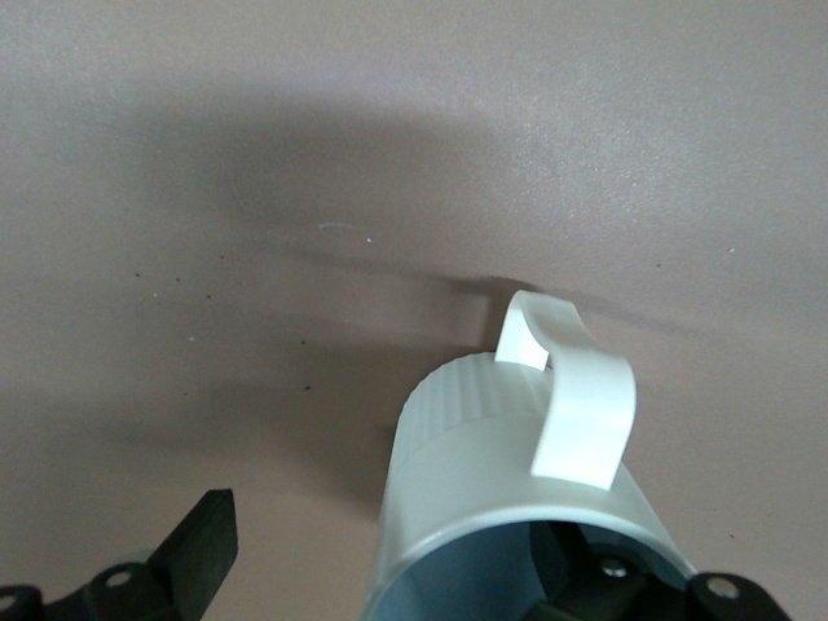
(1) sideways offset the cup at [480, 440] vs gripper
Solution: right by 2.7 centimeters
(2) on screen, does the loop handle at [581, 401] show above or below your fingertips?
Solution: above
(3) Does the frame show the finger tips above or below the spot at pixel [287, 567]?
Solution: above
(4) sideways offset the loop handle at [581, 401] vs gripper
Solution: right by 4.4 centimeters
